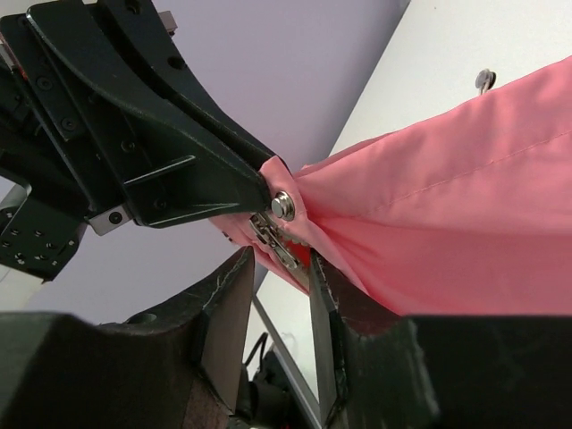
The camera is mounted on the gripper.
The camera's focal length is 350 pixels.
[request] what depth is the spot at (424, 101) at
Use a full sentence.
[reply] From the lens, the spot at (424, 101) is about 54.6 cm away.
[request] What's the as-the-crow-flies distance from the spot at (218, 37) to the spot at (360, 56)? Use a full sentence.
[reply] The segment joining the spot at (218, 37) and the spot at (360, 56) has a length of 29.4 cm.
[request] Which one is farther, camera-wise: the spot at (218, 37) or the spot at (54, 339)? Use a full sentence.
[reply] Comparing the spot at (54, 339) and the spot at (218, 37), the more distant object is the spot at (218, 37).
